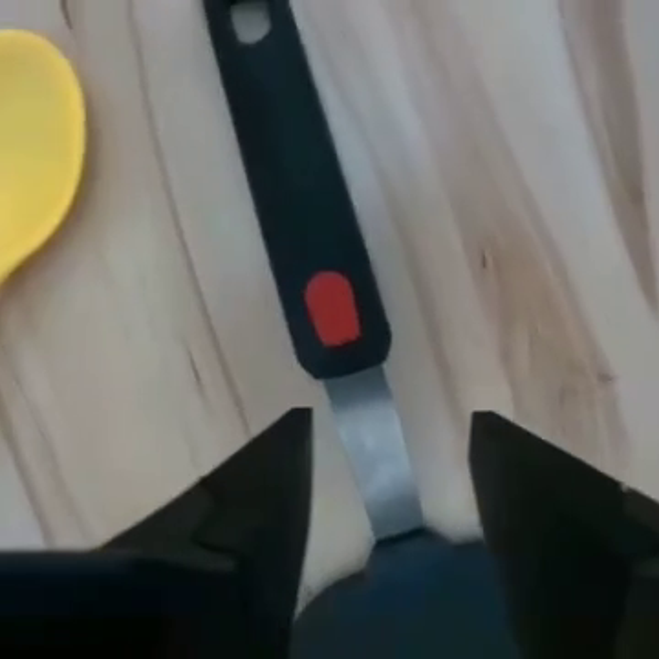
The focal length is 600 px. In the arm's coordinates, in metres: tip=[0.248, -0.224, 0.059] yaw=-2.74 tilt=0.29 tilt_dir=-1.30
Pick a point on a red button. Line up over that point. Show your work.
Red button: pixel (330, 301)
Going straight down, the gripper lands at: (364, 376)
Error right in the image ≈ -0.011 m
Error up in the image ≈ 0.023 m
Image right, in the arm's axes = (cos(yaw), sin(yaw)) = (cos(-2.74), sin(-2.74)) = (-0.920, -0.391)
Image up, in the arm's axes = (-sin(yaw), cos(yaw)) = (0.391, -0.920)
Move = error right × image right + error up × image up = -0.011 × (-0.920, -0.391) + 0.023 × (0.391, -0.920) = (0.019, -0.017) m
Target = tip + move = (0.248, -0.224) + (0.019, -0.017) = (0.267, -0.241) m
Distance to move = √(0.019² + (-0.017)²) = 0.025 m
Already lined up (within 0.02 m)? 0.025 ≥ 0.02, so no
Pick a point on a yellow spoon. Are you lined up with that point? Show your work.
Yellow spoon: pixel (0, 138)
Going straight down, the gripper lands at: (364, 376)
Error right in the image ≈ -0.100 m
Error up in the image ≈ 0.066 m
Image right, in the arm's axes = (cos(yaw), sin(yaw)) = (cos(-2.74), sin(-2.74)) = (-0.920, -0.391)
Image up, in the arm's axes = (-sin(yaw), cos(yaw)) = (0.391, -0.920)
Move = error right × image right + error up × image up = -0.100 × (-0.920, -0.391) + 0.066 × (0.391, -0.920) = (0.118, -0.022) m
Target = tip + move = (0.248, -0.224) + (0.118, -0.022) = (0.366, -0.246) m
Distance to move = √(0.118² + (-0.022)²) = 0.120 m
Lined up (within 0.02 m)? 0.120 ≥ 0.02, so no
